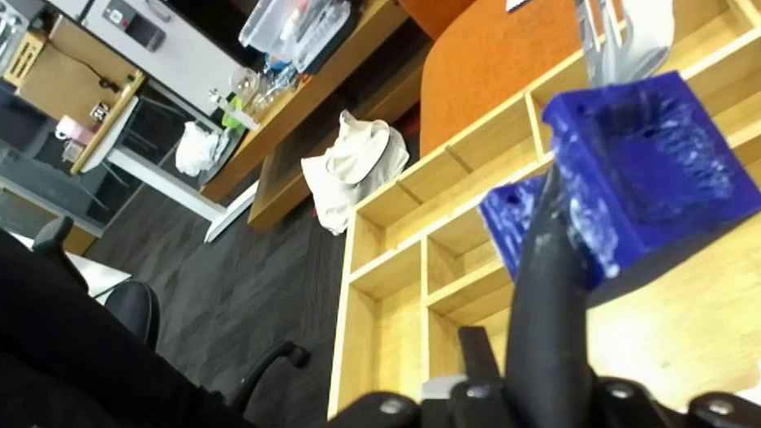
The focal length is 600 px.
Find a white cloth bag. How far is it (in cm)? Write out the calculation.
Pixel: (352, 170)
Opposite edges: (315, 209), (386, 123)
Size in pixels = sqrt((386 - 315)^2 + (209 - 123)^2) = 112 px
True size ≈ 34.7 cm
Depth = focal length * true size / size in pixels = 600 * 34.7 / 112 = 185.9 cm
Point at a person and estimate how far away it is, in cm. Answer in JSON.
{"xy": [54, 342], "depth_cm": 86.3}
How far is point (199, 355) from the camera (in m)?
2.320
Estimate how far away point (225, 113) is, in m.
2.059
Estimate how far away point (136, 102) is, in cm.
217.0
